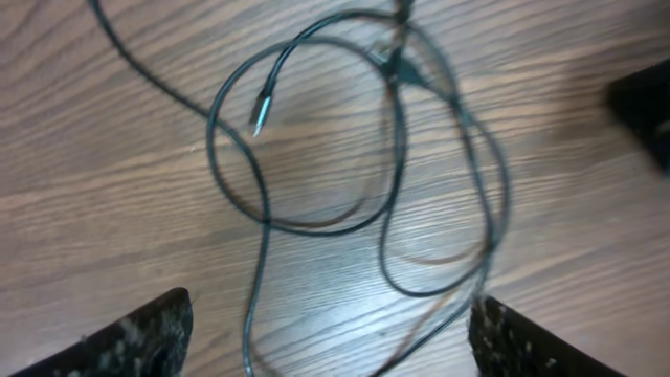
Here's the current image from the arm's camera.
Is the pointing axis of your fingers within 2.5 centimetres of the silver-tipped plug at (264, 101)?
(A) Yes (B) No
B
In gripper-forward terms, how far away is the silver-tipped plug at (264, 101) from the tips?
(A) 32 centimetres (B) 18 centimetres (C) 57 centimetres (D) 10 centimetres
B
